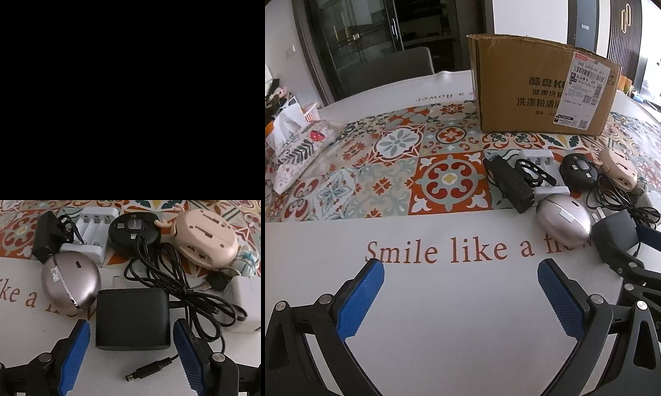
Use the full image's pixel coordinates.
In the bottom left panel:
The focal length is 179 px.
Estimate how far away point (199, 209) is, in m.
0.169
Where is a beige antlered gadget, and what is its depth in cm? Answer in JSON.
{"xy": [206, 237], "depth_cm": 14.9}
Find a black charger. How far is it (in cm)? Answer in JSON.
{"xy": [45, 240], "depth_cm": 16.2}
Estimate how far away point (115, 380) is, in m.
0.119
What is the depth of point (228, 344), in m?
0.129
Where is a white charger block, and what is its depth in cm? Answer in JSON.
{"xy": [252, 305], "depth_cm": 11.7}
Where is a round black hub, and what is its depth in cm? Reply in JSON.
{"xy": [135, 231], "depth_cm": 16.6}
